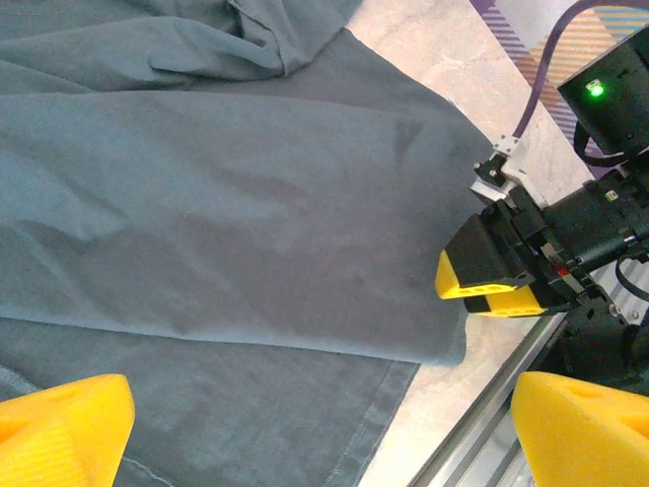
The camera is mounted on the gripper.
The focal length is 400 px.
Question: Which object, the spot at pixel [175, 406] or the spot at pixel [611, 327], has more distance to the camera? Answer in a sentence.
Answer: Comparing how far the spot at pixel [175, 406] and the spot at pixel [611, 327] are from the camera, the farther is the spot at pixel [611, 327].

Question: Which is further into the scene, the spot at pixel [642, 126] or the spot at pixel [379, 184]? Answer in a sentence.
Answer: Checking the spot at pixel [642, 126] against the spot at pixel [379, 184], the farther from the camera turns out to be the spot at pixel [379, 184].

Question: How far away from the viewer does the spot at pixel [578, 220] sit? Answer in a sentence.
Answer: From the lens, the spot at pixel [578, 220] is about 26.2 centimeters away.

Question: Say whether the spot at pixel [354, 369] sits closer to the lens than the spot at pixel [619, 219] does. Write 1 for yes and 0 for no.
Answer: 0

